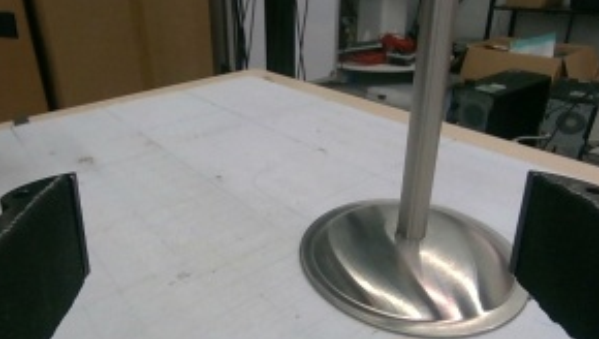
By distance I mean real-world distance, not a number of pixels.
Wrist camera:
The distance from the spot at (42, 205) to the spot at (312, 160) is 39 centimetres.
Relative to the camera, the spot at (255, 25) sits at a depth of 163 centimetres.
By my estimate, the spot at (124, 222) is 35 centimetres from the camera.
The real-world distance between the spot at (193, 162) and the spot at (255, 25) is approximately 128 centimetres.
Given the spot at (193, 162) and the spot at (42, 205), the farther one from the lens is the spot at (193, 162).
